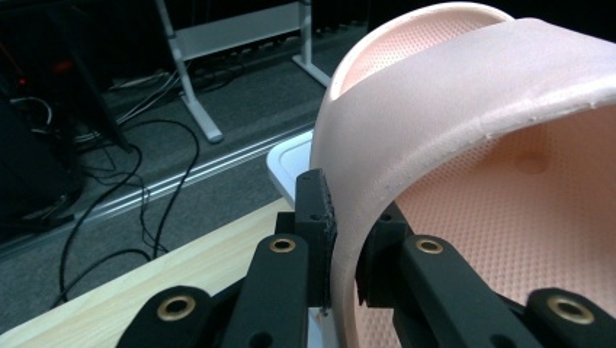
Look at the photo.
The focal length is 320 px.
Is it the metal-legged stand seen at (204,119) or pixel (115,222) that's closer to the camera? Pixel (115,222).
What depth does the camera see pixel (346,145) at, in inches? Roughly 4 in.
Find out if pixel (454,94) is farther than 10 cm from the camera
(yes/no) No.
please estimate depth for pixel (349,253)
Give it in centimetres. Roughly 8 cm.
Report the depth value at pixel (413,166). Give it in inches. Roughly 3 in.
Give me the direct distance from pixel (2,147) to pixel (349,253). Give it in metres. Roughly 1.36 m.
